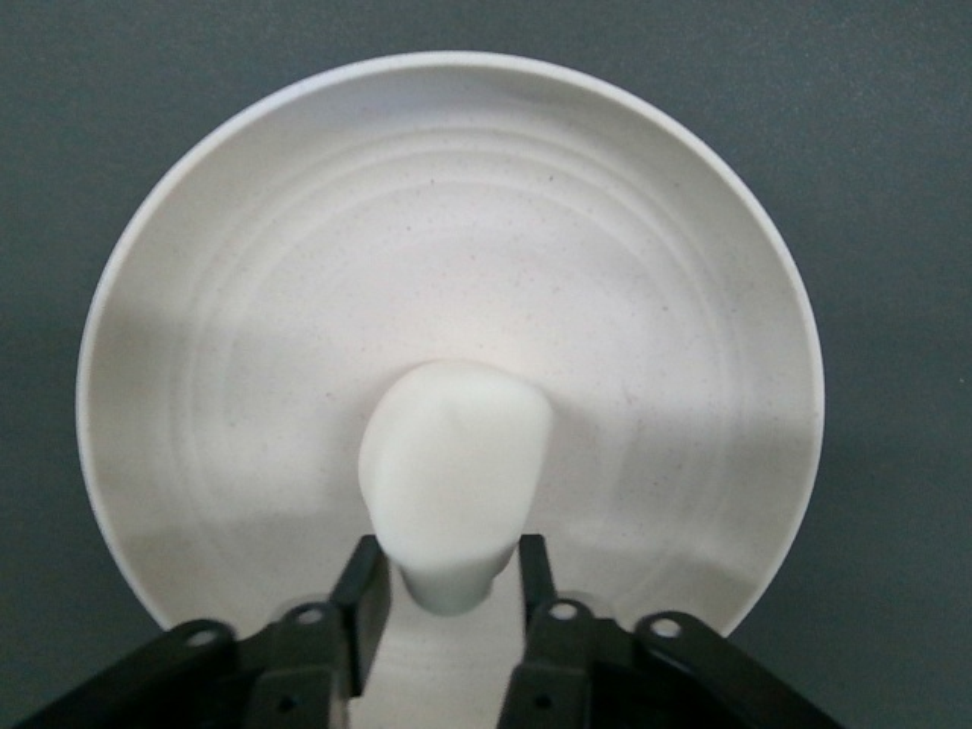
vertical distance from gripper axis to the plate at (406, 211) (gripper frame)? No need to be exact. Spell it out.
up: one hundred five millimetres
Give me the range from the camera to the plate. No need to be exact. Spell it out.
one hundred fifty-eight millimetres
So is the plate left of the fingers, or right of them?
left
